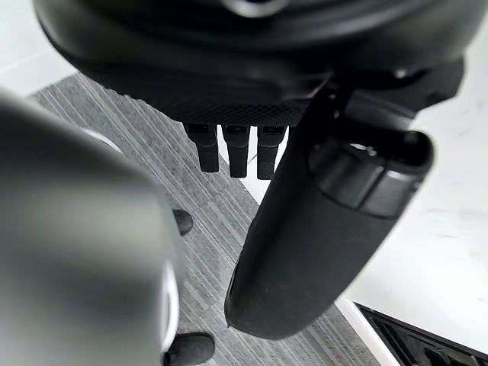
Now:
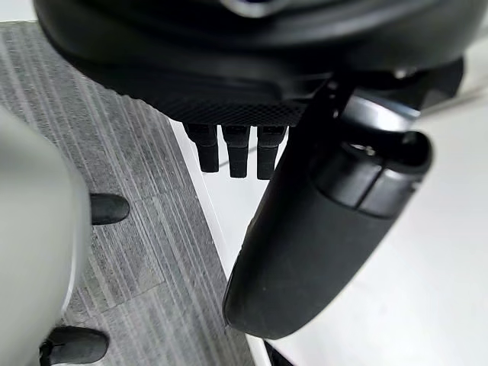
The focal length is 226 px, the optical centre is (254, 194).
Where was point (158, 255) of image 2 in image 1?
[229, 252]
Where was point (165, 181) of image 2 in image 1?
[213, 184]
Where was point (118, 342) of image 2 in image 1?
[222, 338]
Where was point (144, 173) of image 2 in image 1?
[193, 183]
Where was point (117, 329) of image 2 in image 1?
[217, 327]
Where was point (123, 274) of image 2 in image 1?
[206, 277]
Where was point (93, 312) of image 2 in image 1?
[192, 317]
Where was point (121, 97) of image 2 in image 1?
[151, 121]
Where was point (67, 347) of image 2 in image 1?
[182, 352]
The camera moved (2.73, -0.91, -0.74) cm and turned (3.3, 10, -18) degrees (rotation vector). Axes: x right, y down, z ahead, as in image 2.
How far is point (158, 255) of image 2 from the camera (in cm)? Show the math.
Match in image 1: (229, 252)
Lens distortion: small
With the camera's turn undone = (229, 252) rotated by (-3.3, -10, 18) degrees = (168, 251)
Shift in x = 168 - 158 = 10 px
Pixels from centre = 168 - 254 = -86 px
Depth = (focal length * move right - pixels from centre * move ahead) / shift = (226 * 2.73 - (-86) * (-0.74)) / 10 = (616.98 - 63.64) / 10 = 553.34 / 10 = 55.3 cm
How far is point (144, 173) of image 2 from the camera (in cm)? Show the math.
Match in image 1: (193, 183)
Lens distortion: small
With the camera's turn undone = (193, 183) rotated by (-3.3, -10, 18) degrees = (154, 170)
Shift in x = 154 - 144 = 10 px
Pixels from centre = 154 - 254 = -100 px
Depth = (focal length * move right - pixels from centre * move ahead) / shift = (226 * 2.73 - (-100) * (-0.74)) / 10 = (616.98 - 74) / 10 = 542.98 / 10 = 54.3 cm
